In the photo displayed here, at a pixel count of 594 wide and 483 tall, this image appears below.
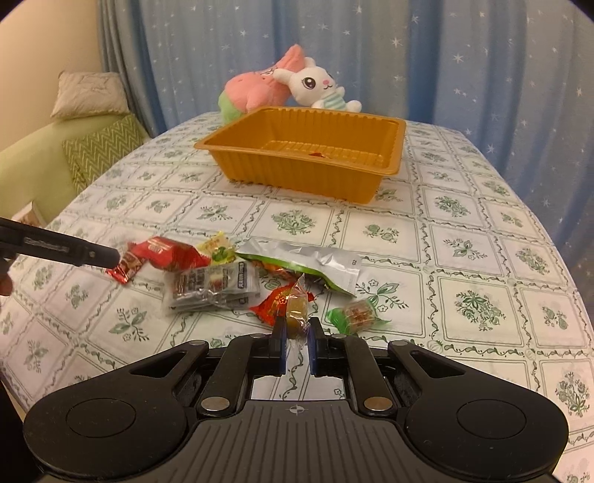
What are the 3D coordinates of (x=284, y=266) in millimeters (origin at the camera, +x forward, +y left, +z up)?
(228, 10, -8)

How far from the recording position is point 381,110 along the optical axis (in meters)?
0.679

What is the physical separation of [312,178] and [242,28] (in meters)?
0.840

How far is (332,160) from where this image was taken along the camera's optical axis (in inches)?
11.31

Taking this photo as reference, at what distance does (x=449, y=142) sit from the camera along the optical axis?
521mm

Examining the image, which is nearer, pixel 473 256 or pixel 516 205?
pixel 473 256

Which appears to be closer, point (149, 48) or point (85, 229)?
point (85, 229)

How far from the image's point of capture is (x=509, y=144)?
0.596 m

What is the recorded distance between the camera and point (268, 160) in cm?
32.6

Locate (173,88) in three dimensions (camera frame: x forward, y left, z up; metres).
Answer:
(1.071, 0.593, 0.815)

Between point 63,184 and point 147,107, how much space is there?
22.98 inches

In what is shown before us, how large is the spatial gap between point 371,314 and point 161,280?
19.6 cm

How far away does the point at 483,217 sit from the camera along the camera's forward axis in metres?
0.311

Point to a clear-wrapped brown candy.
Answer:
(296, 313)

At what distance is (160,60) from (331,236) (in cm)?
135.0

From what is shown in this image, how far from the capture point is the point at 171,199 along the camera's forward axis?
365 millimetres

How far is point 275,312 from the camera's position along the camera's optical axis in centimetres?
20.2

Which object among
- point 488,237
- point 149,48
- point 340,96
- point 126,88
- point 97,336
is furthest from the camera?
point 126,88

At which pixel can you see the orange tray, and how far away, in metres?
(297,174), 0.330 metres
